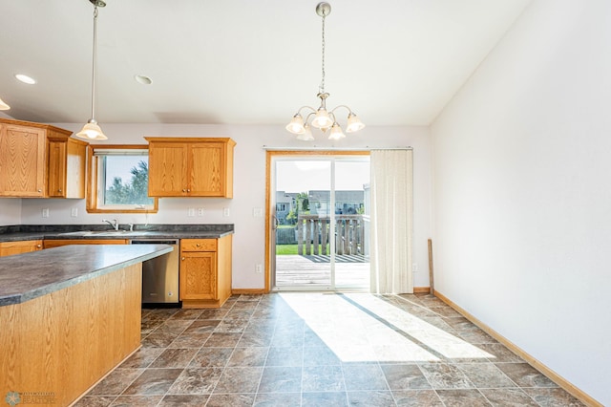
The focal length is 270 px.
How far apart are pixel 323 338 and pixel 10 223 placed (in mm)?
4421

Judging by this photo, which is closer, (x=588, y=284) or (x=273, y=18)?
(x=588, y=284)

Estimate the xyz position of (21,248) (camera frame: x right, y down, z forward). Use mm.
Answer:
(-3154, 504, 2961)

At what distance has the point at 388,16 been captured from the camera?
91.0 inches

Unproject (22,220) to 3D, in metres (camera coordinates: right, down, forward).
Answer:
(-3.93, 0.23, 3.70)

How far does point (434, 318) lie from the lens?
291 centimetres

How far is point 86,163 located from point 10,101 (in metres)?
1.04

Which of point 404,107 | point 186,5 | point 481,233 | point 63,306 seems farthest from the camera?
point 404,107

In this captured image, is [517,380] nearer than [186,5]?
Yes

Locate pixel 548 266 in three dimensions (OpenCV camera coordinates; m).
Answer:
(1.76, 0.45, 1.93)

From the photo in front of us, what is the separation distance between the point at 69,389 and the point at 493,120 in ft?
12.6

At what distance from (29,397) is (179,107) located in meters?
3.10

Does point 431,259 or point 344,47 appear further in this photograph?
point 431,259

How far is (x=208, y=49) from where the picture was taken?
8.71 ft

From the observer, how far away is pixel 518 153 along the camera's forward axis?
7.29 feet

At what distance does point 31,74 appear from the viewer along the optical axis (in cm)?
293

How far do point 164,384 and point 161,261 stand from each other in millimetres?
1631

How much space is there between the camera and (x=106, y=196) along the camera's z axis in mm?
3861

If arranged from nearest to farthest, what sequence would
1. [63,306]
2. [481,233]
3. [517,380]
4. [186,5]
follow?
[63,306]
[517,380]
[186,5]
[481,233]

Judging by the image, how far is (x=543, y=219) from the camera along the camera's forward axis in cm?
197

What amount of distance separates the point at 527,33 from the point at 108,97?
4348 millimetres

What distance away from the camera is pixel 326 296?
12.0 feet

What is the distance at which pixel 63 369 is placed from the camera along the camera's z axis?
1.54 m
